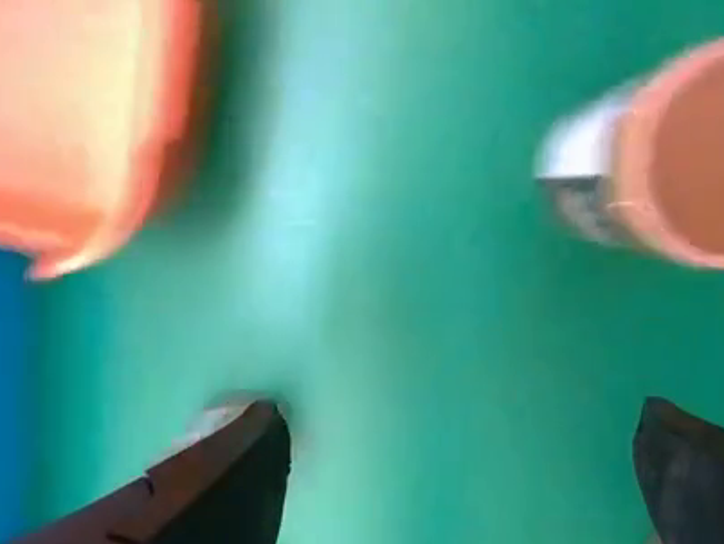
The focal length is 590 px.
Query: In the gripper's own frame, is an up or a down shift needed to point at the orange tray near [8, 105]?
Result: up
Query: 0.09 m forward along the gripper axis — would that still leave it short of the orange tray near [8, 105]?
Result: yes
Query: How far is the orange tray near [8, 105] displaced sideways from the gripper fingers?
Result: 0.181 m to the left
